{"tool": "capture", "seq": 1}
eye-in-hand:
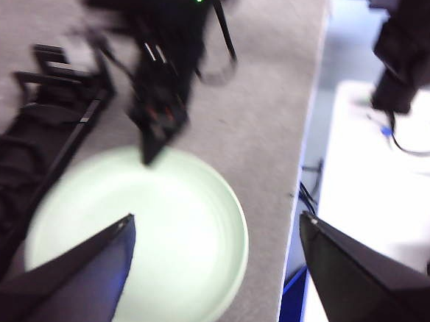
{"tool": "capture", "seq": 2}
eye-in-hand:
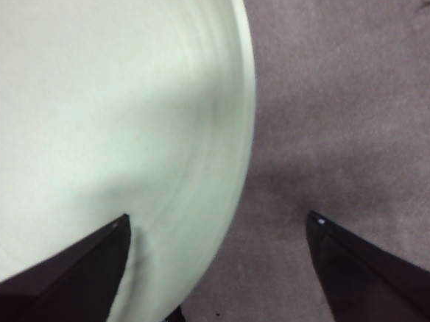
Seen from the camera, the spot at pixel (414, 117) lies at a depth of 23.5 cm.
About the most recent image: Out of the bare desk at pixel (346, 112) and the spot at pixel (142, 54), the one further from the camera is the bare desk at pixel (346, 112).
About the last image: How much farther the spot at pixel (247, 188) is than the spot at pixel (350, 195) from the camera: 5.8 cm.
